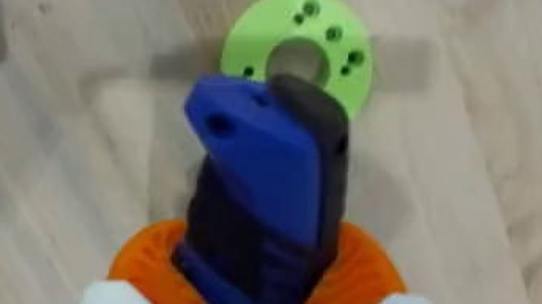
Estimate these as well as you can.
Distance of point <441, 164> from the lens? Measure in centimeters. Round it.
Roughly 38 cm.
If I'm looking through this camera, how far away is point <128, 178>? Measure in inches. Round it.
Roughly 14 in.
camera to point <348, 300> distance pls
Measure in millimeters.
Roughly 143 mm.
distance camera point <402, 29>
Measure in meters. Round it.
Roughly 0.35 m.
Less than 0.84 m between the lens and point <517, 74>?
Yes.
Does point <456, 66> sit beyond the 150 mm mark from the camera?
Yes.
